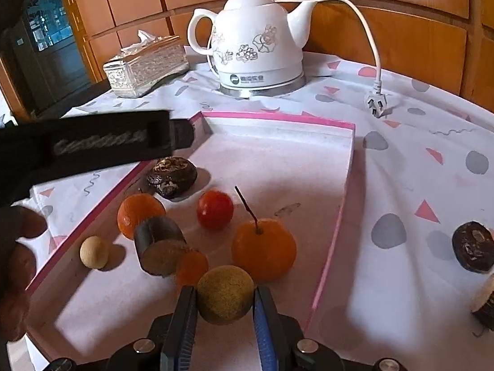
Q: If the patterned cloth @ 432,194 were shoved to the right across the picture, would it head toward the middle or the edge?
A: the edge
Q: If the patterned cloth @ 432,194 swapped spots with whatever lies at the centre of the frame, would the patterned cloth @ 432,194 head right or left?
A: left
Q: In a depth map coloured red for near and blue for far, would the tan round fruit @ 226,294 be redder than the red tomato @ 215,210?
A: yes
